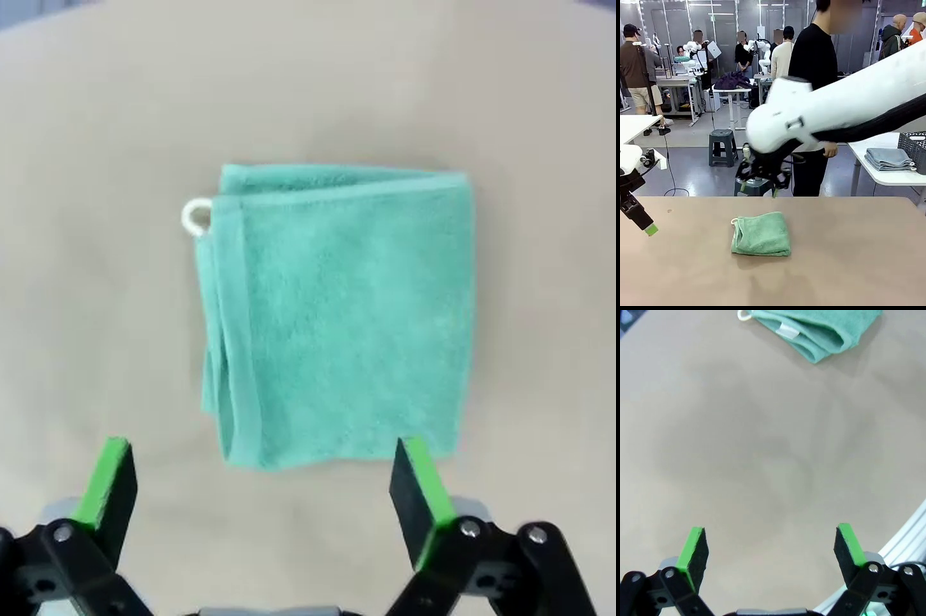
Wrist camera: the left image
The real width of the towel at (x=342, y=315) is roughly 184 mm.
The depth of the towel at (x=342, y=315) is 302 mm.
